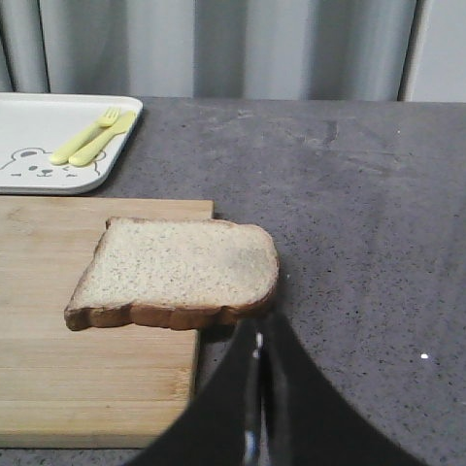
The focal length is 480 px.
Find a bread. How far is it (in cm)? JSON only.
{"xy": [171, 274], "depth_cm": 33.6}
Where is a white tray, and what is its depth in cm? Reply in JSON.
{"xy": [5, 133], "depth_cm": 59.5}
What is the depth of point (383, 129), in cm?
65.3
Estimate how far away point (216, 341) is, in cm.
33.1
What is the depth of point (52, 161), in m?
0.527
